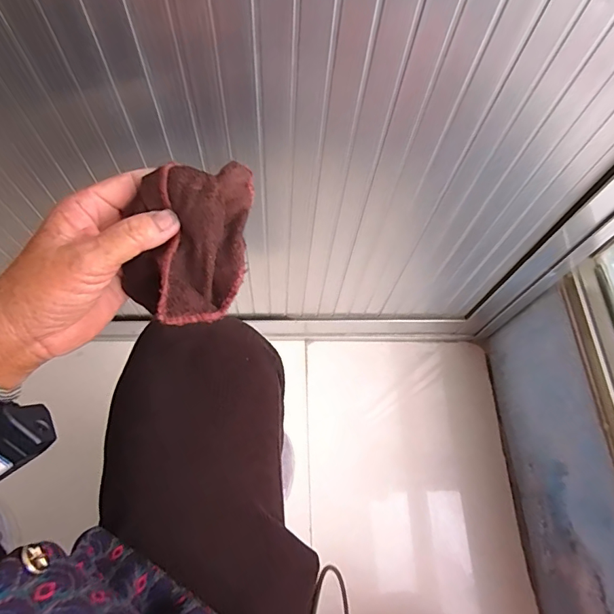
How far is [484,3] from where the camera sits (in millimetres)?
310

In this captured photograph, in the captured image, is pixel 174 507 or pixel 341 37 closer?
pixel 341 37

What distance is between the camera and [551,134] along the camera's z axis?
42.4 centimetres

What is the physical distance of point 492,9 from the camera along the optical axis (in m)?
0.314

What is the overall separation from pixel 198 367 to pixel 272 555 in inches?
6.88

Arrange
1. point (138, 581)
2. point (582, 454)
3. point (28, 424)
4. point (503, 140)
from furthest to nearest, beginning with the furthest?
point (582, 454), point (503, 140), point (138, 581), point (28, 424)

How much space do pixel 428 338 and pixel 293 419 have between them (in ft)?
1.052

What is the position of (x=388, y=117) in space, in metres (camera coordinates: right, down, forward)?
(0.073, -0.169, 0.398)

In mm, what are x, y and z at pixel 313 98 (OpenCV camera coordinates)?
(6, -179, 383)

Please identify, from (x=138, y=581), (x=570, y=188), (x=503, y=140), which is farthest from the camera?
(x=570, y=188)

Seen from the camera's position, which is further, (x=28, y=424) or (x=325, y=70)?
(x=325, y=70)

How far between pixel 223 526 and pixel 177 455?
0.231ft

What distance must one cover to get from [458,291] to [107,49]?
69.1 cm

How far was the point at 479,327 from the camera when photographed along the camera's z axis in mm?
866

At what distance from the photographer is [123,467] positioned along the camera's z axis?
394 millimetres

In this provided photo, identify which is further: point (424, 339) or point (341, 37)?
point (424, 339)

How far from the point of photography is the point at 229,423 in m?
0.382

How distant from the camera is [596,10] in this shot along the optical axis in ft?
1.035

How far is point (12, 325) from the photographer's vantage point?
0.834 ft

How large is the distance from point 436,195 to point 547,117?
0.130 meters

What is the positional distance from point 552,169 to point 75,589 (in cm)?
52.9

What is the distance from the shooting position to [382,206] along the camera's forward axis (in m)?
0.519

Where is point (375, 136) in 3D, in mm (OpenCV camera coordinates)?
(64, -160, 418)
